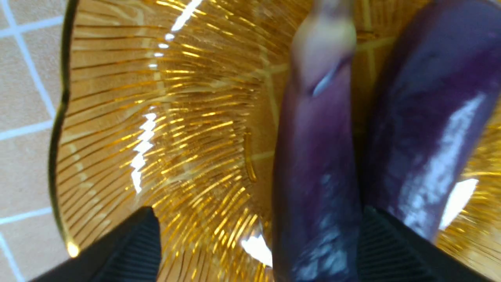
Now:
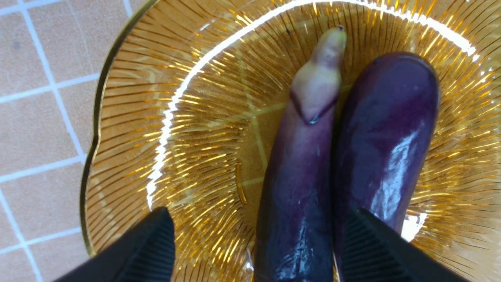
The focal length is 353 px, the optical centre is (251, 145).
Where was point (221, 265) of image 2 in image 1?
[225, 250]
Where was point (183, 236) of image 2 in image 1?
[180, 218]
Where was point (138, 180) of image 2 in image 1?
[125, 151]
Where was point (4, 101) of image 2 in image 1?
out of view
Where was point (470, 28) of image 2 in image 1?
out of view
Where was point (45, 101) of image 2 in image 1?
[5, 49]
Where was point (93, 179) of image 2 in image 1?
[68, 146]
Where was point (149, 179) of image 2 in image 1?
[136, 151]
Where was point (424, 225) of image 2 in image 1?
[462, 209]
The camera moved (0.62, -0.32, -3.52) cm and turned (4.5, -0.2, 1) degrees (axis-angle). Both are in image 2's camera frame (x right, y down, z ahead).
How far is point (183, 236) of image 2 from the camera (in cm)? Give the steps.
In image 1: (180, 218)
Lens distortion: small
Without the rotation = (180, 218) rotated by (-4.5, 0.2, -1) degrees = (181, 249)
Shift in y = 249 - 236 = 13 px
Pixels from centre = 249 - 145 = 104 px
Depth = (focal length * move down - pixels from centre * move ahead) / shift = (353 * (-0.32) - 104 * (-3.52)) / 13 = (-112.96 - (-366.08)) / 13 = 253.12 / 13 = 19.5 cm
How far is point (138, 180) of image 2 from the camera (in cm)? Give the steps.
In image 1: (125, 151)
Lens distortion: small
Without the rotation = (125, 151) rotated by (-4.5, 0.2, -1) degrees = (126, 181)
Shift in x = 126 - 138 = -12 px
Pixels from centre = 126 - 251 = -125 px
Depth = (focal length * move right - pixels from centre * move ahead) / shift = (353 * 0.62 - (-125) * (-3.52)) / (-12) = (218.86 - 440) / (-12) = -221.14 / (-12) = 18.4 cm
